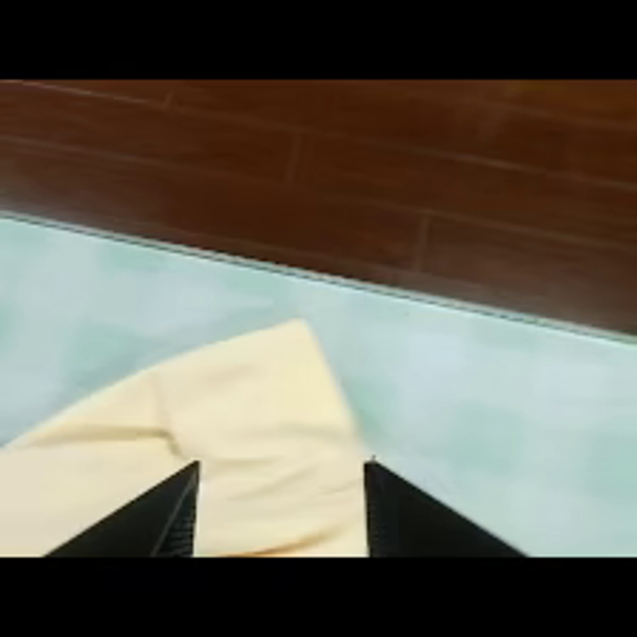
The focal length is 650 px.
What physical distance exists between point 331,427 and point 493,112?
0.958 meters

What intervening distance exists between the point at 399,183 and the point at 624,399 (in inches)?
32.80

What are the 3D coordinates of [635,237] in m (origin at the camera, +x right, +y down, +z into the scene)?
(0.621, -0.202, 1.133)

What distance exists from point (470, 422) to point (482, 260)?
0.817 meters

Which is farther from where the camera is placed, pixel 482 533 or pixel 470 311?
pixel 470 311

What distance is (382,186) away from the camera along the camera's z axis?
115.2 cm

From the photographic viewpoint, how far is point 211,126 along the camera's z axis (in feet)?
3.872

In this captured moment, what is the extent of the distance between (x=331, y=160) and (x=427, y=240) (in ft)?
0.728

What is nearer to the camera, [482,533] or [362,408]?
[482,533]

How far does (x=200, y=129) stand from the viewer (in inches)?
46.43

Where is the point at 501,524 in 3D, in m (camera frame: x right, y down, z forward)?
(0.127, 0.096, 0.367)

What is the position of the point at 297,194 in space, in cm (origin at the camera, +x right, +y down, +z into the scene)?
(3.7, -28.3, 115.4)

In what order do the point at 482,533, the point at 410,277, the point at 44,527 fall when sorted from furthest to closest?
1. the point at 410,277
2. the point at 44,527
3. the point at 482,533

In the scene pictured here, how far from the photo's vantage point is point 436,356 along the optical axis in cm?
39.0

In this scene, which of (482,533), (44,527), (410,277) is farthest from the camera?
(410,277)

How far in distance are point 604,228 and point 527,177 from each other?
15.8 cm

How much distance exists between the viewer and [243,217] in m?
1.144

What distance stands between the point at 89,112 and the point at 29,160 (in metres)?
0.140

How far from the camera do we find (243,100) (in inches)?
46.79

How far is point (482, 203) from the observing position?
1145 millimetres

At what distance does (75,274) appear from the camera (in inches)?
15.70

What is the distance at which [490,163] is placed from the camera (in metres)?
1.149

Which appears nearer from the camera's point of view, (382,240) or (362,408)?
(362,408)
